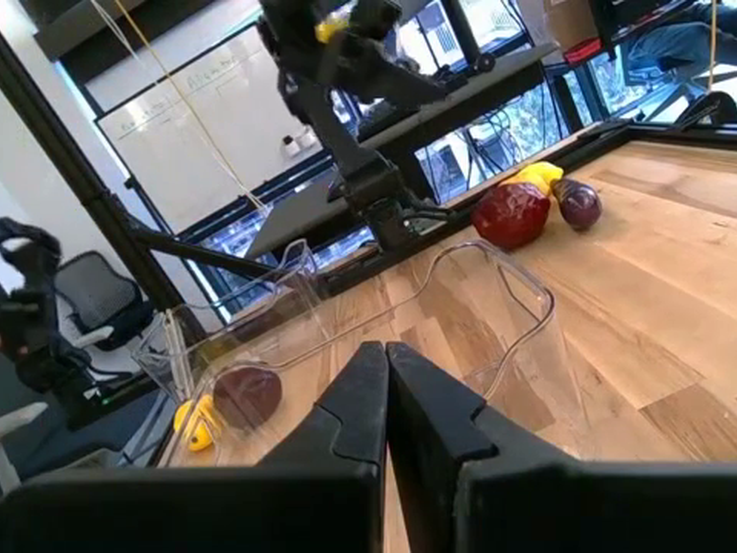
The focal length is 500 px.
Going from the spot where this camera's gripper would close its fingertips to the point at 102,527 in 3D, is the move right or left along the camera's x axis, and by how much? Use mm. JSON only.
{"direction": "left", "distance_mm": 25}

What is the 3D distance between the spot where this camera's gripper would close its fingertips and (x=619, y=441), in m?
0.250

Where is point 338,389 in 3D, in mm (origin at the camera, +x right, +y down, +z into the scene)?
(-5, 18, 81)

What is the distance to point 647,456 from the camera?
0.281m

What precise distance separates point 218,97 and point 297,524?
3444 mm

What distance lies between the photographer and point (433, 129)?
105.1 centimetres

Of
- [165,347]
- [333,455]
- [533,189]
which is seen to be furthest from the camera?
[165,347]

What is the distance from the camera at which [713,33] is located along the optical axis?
2.489 metres

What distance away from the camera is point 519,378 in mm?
388

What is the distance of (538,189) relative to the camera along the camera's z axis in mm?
609

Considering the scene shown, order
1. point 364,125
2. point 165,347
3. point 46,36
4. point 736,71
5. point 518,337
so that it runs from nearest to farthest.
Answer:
point 518,337 < point 165,347 < point 364,125 < point 736,71 < point 46,36

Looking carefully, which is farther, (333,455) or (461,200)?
(461,200)

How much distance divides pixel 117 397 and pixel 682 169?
2.907ft

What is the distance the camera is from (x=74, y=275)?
132.74 inches

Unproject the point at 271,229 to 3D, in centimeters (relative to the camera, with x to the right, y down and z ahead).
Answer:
(-24.4, -11.7, 123.7)

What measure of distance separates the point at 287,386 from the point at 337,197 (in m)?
0.646

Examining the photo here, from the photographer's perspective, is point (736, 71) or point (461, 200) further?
point (736, 71)

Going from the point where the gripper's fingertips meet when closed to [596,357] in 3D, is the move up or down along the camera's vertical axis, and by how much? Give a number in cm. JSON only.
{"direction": "down", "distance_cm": 4.0}

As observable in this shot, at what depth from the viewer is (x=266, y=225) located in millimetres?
1329

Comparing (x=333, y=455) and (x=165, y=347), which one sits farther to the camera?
(x=165, y=347)

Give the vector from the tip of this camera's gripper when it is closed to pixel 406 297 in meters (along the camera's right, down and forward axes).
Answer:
(0.042, 0.007, 0.531)

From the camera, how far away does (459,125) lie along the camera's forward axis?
1.053m

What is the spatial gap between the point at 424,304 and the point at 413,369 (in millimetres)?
501

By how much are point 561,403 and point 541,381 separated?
1.35 inches

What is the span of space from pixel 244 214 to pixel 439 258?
9.416 feet

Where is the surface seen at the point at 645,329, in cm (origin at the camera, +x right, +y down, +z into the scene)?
(20.2, 3.9, 37.2)

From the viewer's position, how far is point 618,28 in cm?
219.3
